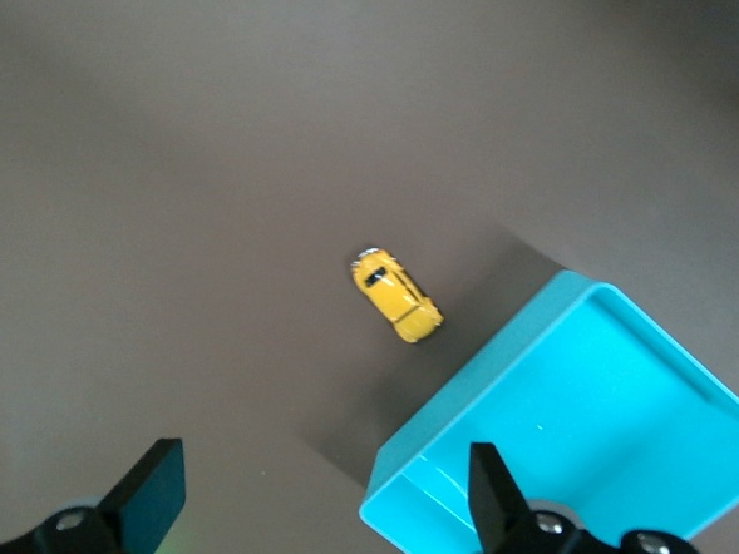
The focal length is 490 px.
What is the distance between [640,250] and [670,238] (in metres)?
0.030

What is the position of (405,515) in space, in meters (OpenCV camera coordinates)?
(0.038, 0.251, 0.508)

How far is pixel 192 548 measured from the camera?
0.611 meters

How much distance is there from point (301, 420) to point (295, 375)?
0.056 metres

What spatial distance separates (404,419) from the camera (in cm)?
54.9

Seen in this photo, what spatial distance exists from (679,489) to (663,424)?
7.3 centimetres

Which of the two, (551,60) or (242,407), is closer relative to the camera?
(551,60)

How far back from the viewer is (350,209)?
0.503 m

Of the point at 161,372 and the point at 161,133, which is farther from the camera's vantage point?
the point at 161,372

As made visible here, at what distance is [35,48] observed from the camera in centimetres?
48.7

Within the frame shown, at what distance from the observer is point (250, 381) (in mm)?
553

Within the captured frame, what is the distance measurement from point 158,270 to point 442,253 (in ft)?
1.016

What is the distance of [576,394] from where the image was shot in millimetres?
527

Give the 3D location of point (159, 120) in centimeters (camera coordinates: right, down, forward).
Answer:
(-21.7, -16.2, 49.6)

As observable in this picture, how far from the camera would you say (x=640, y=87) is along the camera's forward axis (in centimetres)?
45.8

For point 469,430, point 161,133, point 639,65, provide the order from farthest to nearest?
point 469,430 → point 161,133 → point 639,65

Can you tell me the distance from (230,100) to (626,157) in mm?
396

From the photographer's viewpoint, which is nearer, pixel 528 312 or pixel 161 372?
pixel 528 312

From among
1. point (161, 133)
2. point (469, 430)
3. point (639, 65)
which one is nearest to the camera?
point (639, 65)

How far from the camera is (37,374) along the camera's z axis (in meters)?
0.572

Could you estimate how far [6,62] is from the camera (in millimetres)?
492

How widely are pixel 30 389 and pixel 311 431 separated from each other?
1.137 feet

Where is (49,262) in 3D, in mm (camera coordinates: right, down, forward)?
(-361, -16, 539)
